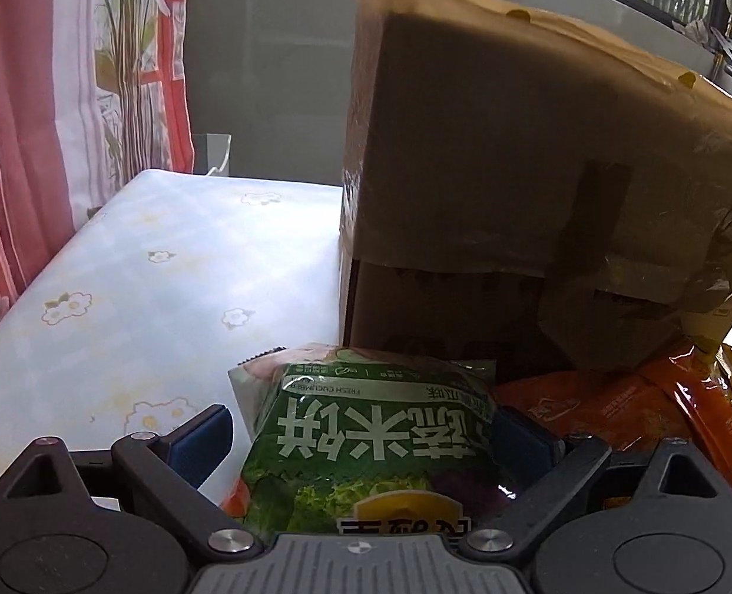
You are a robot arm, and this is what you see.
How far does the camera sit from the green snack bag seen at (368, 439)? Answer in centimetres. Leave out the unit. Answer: 12.6
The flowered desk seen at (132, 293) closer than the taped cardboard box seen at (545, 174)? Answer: No.
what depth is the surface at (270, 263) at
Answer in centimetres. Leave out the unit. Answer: 37.4
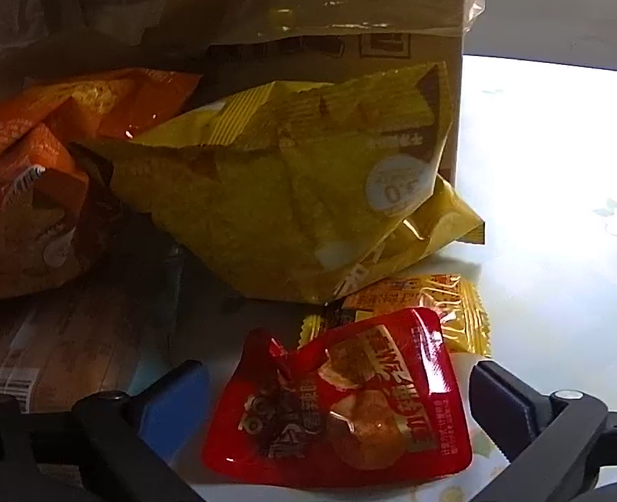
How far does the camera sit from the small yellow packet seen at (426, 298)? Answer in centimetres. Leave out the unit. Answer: 18.9
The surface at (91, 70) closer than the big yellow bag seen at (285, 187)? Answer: No.
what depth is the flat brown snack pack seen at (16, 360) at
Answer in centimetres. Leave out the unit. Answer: 14.0
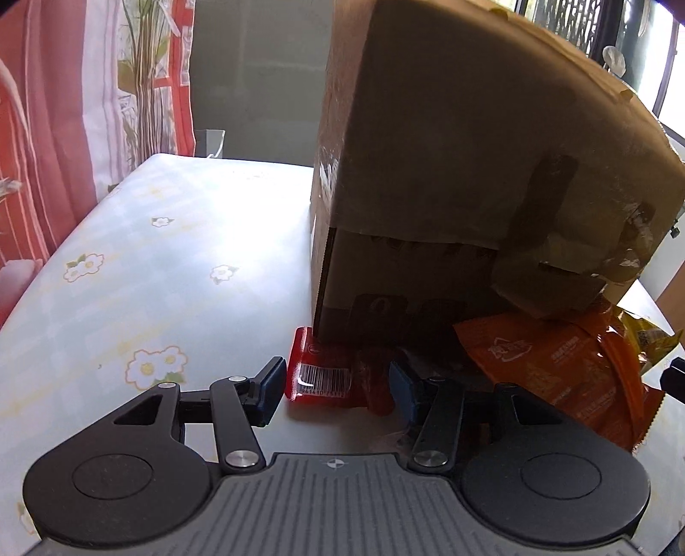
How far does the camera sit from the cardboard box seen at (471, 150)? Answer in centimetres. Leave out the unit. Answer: 12.7
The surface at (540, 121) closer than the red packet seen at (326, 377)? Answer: Yes.
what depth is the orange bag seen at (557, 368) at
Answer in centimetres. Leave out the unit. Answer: 12.4
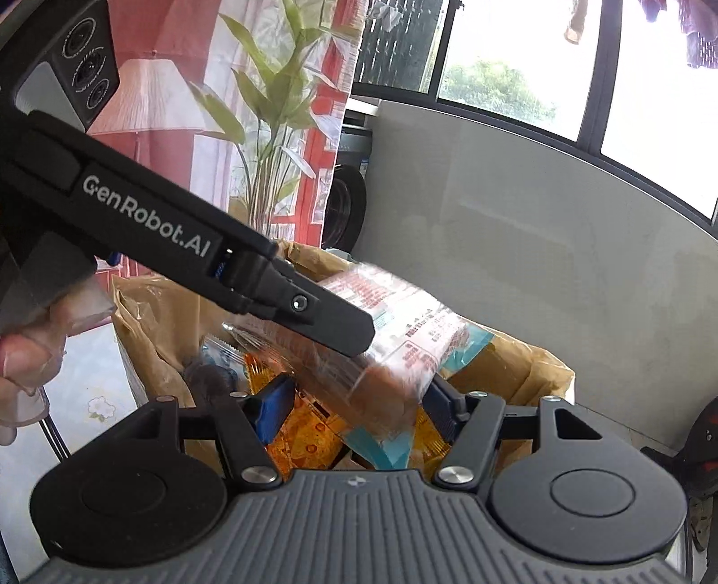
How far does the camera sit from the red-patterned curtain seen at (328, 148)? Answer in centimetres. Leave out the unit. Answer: 75.0
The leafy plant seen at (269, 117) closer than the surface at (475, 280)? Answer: Yes.
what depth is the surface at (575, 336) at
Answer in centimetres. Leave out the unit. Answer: 122.6
